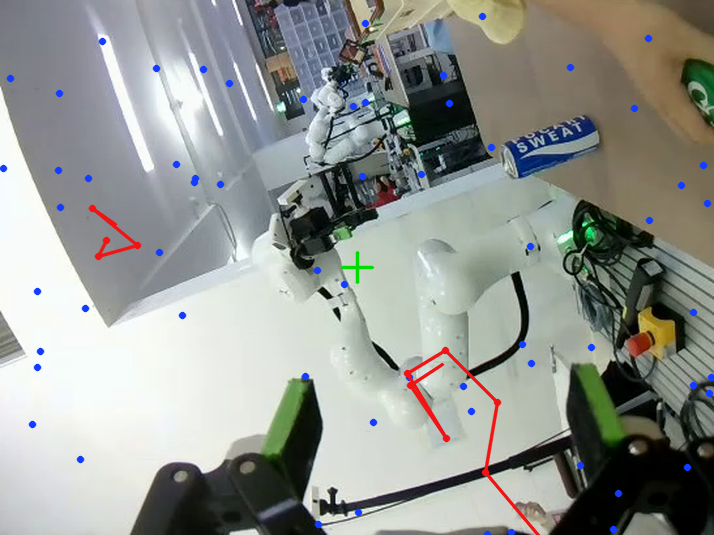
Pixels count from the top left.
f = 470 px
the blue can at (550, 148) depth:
59.8 centimeters
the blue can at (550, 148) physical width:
5.1 centimeters
